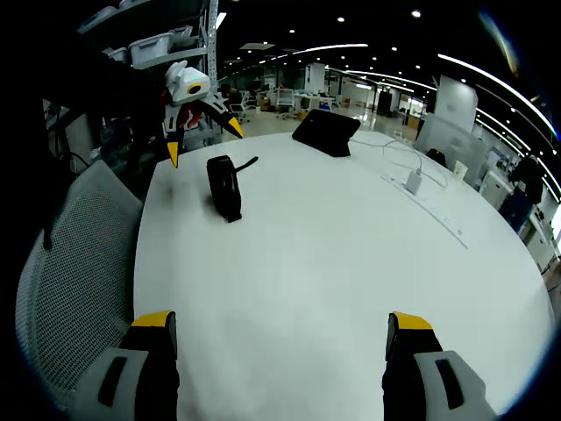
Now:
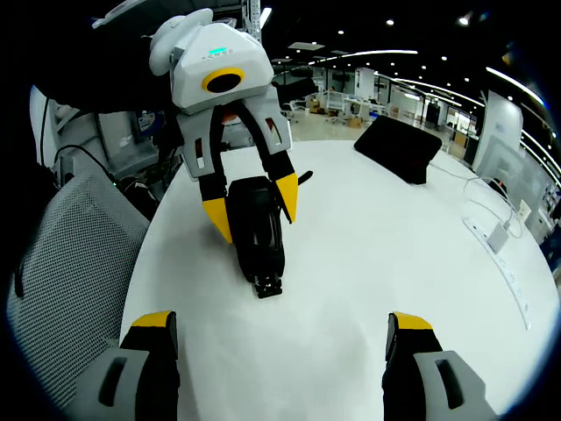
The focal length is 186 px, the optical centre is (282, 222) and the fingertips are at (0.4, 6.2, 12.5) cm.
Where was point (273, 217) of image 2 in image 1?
[233, 174]
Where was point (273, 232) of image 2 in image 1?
[234, 183]
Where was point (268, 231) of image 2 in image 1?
[231, 182]
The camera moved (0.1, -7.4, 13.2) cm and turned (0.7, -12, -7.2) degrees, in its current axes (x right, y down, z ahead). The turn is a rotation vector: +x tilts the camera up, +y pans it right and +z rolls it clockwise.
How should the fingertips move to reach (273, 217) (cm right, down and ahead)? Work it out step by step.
Match in image 1: (233, 174)
Lens distortion: too large to triangulate
Estimated depth: about 15.9 cm
Right of the camera = (x - centre x) * depth / focal length = (273 - 282) * 15.9 / 186 = -0.8 cm
Down from the camera = (y - centre y) * depth / focal length = (217 - 222) * 15.9 / 186 = -0.4 cm
From the fingertips = (right, down, depth) - fingertips = (-0.8, -0.4, 15.9) - (0.4, 6.2, 12.5) = (-1.2, -6.6, 3.4) cm
Between the fingers? no
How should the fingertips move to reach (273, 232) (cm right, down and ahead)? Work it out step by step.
Match in image 1: (234, 183)
Lens distortion: too large to triangulate
Estimated depth: about 16.1 cm
Right of the camera = (x - centre x) * depth / focal length = (273 - 282) * 16.1 / 186 = -0.8 cm
Down from the camera = (y - centre y) * depth / focal length = (232 - 222) * 16.1 / 186 = 0.9 cm
From the fingertips = (right, down, depth) - fingertips = (-0.8, 0.9, 16.1) - (0.4, 6.2, 12.5) = (-1.2, -5.3, 3.6) cm
Between the fingers? no
